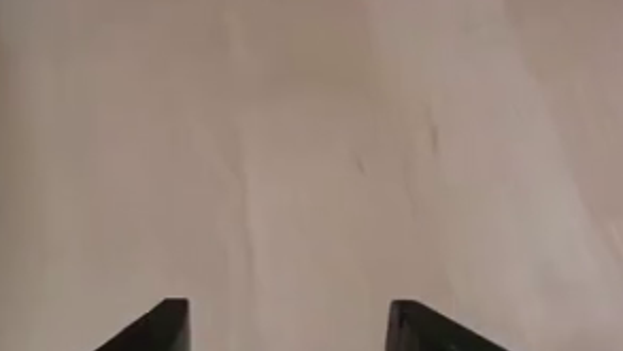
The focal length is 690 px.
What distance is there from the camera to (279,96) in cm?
22.0

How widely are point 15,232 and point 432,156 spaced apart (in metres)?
0.125

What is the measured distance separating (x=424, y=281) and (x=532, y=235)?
34 millimetres

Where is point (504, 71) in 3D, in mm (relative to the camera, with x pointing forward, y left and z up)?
(230, -60, 33)

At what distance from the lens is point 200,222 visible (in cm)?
19.6

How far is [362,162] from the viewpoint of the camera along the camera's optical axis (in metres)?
0.209

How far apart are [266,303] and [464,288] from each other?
5.3 centimetres

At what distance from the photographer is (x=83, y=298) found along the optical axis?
0.181 meters

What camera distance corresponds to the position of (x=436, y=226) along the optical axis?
200mm

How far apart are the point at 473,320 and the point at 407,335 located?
95mm

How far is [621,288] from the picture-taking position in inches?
7.62

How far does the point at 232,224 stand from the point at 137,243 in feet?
0.091

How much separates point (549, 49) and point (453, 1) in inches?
1.39

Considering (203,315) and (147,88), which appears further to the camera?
(147,88)

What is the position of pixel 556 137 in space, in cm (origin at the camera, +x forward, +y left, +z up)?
(21.8, -7.2, 1.1)

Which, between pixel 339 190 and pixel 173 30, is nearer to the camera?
pixel 339 190

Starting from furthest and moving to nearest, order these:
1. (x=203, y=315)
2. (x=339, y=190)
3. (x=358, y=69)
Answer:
(x=358, y=69), (x=339, y=190), (x=203, y=315)

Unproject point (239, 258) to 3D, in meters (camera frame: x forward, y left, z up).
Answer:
(0.191, 0.021, -0.023)

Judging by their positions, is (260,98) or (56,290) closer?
(56,290)

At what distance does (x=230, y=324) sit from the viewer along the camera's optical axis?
7.12 inches

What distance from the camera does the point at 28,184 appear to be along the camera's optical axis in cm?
19.9

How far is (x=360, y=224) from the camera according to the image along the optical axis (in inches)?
7.81

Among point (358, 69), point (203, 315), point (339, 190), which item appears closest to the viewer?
point (203, 315)
